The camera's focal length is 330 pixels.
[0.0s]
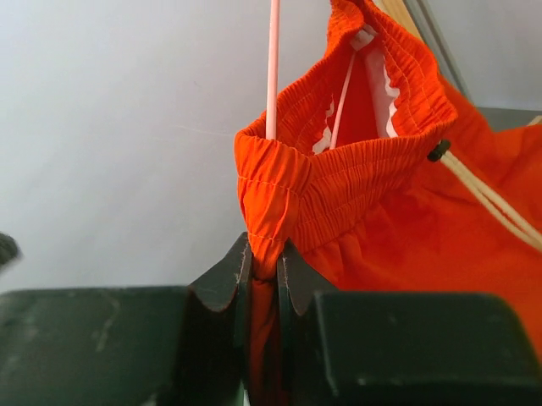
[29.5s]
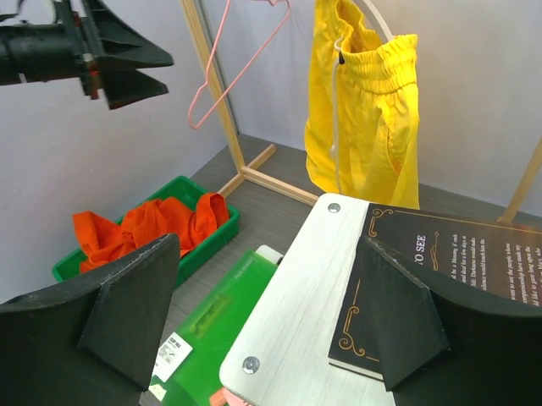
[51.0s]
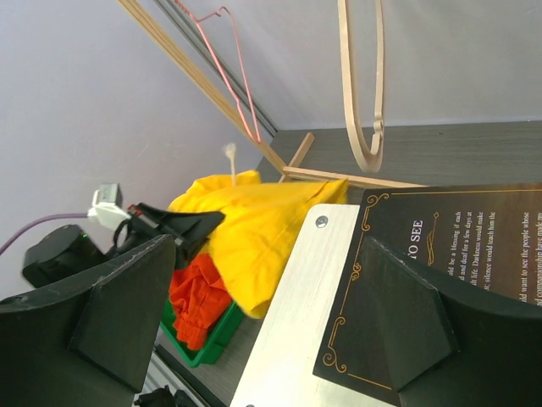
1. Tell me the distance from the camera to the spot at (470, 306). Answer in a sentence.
The spot at (470, 306) sits 6.8cm from the camera.
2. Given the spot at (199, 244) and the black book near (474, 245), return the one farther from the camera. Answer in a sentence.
Of the spot at (199, 244) and the black book near (474, 245), the more distant from the viewpoint is the spot at (199, 244).
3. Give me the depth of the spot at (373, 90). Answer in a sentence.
From the lens, the spot at (373, 90) is about 73.6cm away.
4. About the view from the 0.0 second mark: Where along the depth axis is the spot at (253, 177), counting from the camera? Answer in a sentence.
Relative to the camera, the spot at (253, 177) sits at a depth of 11.7cm.
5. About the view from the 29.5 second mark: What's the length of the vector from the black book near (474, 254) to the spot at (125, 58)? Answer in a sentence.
The direct distance between the black book near (474, 254) and the spot at (125, 58) works out to 38.3cm.
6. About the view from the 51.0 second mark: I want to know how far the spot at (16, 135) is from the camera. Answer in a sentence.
In camera coordinates, the spot at (16, 135) has a depth of 64.1cm.
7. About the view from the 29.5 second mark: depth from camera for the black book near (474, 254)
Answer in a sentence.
The black book near (474, 254) has a depth from the camera of 24.7cm.
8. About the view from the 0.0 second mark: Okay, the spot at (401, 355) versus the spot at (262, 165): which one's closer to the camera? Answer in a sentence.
Checking the spot at (401, 355) against the spot at (262, 165), the one with less depth is the spot at (401, 355).
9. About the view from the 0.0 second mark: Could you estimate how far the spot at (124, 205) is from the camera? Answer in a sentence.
The photo places the spot at (124, 205) at a depth of 55.7cm.
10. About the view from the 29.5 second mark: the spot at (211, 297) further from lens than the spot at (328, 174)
no
